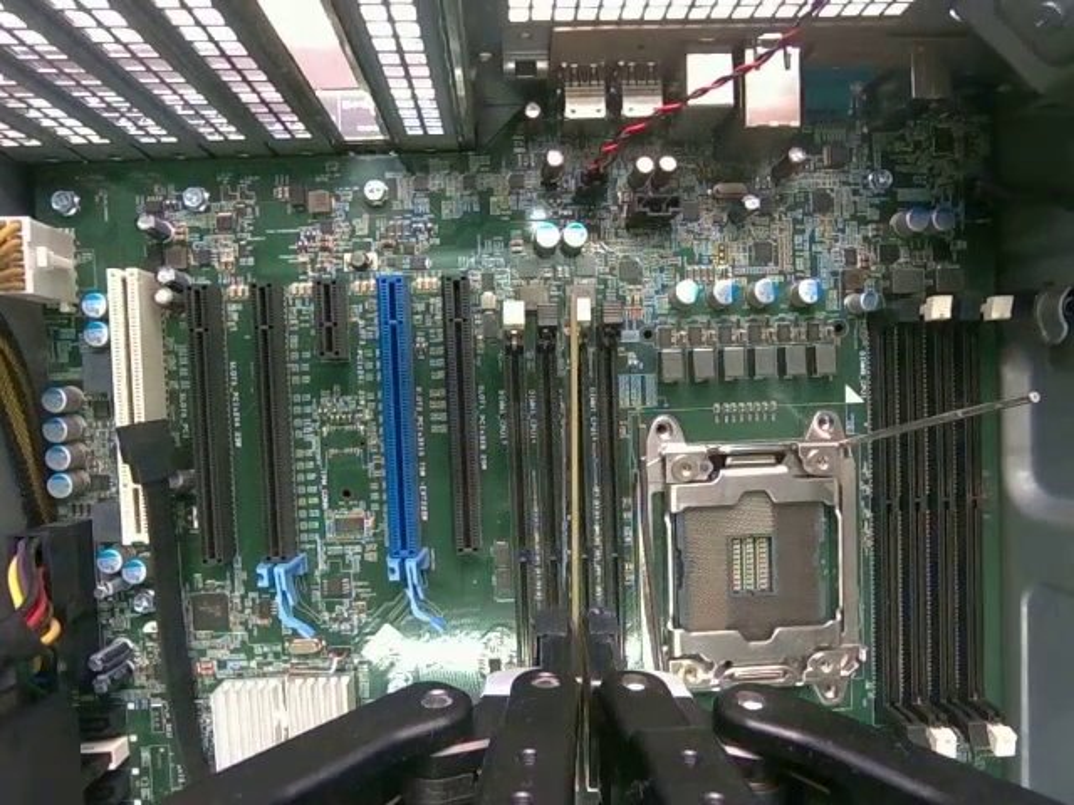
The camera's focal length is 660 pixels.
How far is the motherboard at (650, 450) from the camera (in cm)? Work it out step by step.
Physical span ≈ 31.4 cm
Edge pixels: (64, 476), (996, 435)
Apparent span = √((996 - 64)² + (476 - 435)²) = 933 px
Depth = focal length · physical span / apparent span = 660 · 31.4 / 933 = 22.2 cm
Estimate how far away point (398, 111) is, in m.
0.188
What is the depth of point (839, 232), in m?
0.225
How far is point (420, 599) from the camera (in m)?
0.213
